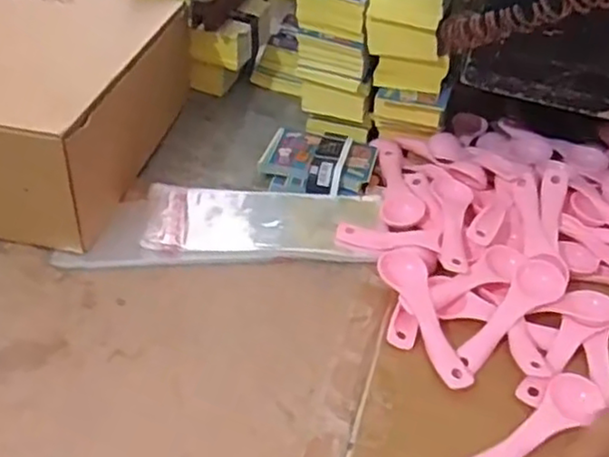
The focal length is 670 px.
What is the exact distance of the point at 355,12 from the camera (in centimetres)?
56.1

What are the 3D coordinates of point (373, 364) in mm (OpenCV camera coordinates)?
(47, 91, 453)

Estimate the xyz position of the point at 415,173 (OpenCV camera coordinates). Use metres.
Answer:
(0.098, -0.049, 0.596)

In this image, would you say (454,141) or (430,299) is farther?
(454,141)

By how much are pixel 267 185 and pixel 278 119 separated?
0.355ft

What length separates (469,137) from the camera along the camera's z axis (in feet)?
2.180

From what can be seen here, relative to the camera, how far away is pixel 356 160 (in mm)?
596

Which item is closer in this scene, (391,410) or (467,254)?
(391,410)

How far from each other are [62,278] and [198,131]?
0.218 meters

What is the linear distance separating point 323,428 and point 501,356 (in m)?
0.138

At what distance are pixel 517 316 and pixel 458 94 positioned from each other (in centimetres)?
32.8

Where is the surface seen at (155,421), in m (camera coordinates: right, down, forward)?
(-0.089, 0.115, 0.406)

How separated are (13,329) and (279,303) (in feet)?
0.587

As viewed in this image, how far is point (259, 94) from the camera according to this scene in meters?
0.721

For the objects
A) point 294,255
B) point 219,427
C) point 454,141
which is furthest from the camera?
point 454,141

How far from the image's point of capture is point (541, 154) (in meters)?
0.596

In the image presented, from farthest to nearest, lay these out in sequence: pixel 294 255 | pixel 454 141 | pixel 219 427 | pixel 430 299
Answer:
pixel 454 141
pixel 294 255
pixel 430 299
pixel 219 427

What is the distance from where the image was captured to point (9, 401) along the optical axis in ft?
1.357

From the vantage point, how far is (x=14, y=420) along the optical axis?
0.404m

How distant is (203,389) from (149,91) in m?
0.273

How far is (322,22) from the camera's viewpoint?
1.898 feet

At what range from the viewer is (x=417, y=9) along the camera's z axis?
52.9 cm

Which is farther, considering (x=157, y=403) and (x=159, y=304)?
(x=159, y=304)
